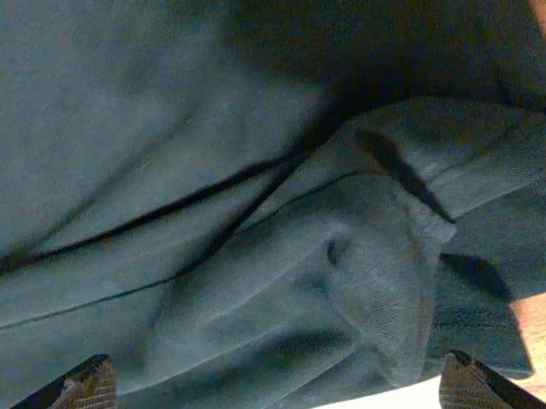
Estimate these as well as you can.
Q: am i left of the fabric near (248, 194)
A: no
Q: how far in front of the tool tip is the fabric near (248, 194), along the approach
Measure in cm.
A: 8.8 cm
